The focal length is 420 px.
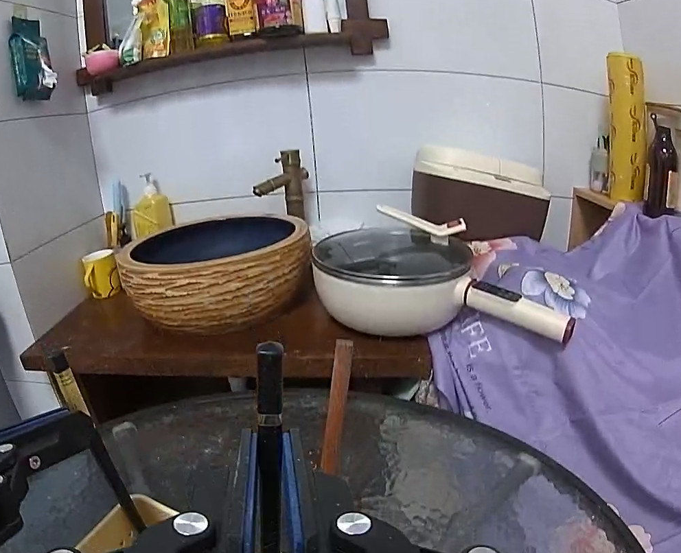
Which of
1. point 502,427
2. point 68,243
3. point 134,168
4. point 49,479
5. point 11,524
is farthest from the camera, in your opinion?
point 134,168

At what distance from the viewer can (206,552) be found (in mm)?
62

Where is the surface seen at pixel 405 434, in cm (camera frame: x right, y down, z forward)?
(8.3, 18.8, 48.4)

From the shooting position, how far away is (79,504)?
0.35 m

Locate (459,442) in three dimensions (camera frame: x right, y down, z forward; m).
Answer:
(0.148, 0.191, 0.463)

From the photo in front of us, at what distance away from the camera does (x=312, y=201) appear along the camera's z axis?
3.430 feet

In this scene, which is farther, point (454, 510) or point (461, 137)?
point (461, 137)

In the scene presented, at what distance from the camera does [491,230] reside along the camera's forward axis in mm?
808

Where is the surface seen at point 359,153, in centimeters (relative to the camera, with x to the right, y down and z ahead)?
(5.3, -30.1, 100.6)

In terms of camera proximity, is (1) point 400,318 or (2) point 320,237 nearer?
(1) point 400,318

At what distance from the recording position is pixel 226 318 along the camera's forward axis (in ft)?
2.29

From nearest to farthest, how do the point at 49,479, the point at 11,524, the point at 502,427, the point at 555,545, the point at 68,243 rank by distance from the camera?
the point at 11,524, the point at 555,545, the point at 49,479, the point at 502,427, the point at 68,243

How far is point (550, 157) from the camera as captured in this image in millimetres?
995

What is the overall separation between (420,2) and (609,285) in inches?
29.79

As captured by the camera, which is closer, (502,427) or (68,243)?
(502,427)

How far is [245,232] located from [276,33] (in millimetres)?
466

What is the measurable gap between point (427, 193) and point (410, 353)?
1.128 ft

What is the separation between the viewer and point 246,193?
1.04 metres

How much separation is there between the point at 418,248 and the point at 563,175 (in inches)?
23.76

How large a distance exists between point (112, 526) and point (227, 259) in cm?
50.9

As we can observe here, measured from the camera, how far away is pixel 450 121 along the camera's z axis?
0.97m

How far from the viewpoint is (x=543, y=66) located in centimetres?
91.1

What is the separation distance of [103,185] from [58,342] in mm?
501
